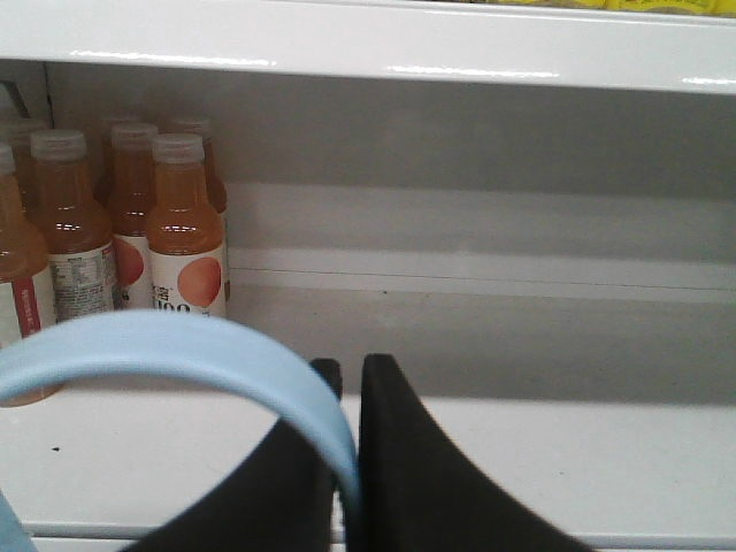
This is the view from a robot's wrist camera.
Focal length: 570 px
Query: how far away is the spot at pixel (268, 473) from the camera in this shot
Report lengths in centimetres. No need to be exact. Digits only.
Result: 7
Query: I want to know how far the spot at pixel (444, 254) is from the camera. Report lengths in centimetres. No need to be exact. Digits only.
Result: 66
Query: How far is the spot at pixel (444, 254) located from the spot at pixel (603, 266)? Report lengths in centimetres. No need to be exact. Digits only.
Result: 19
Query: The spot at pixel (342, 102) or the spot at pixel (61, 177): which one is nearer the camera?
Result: spot at pixel (61, 177)
